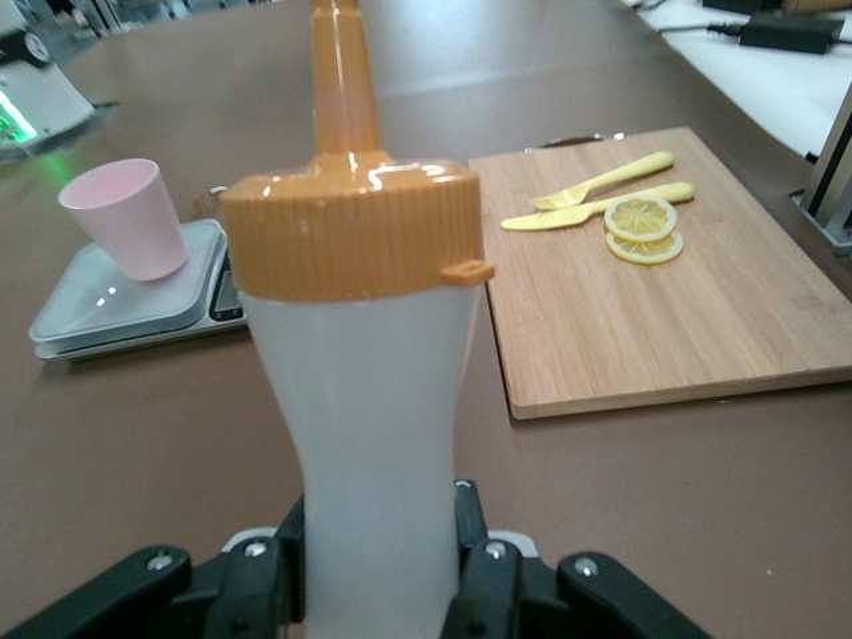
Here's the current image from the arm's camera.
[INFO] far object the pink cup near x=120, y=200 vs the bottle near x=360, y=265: The pink cup
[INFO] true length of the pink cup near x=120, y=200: 4.0 in
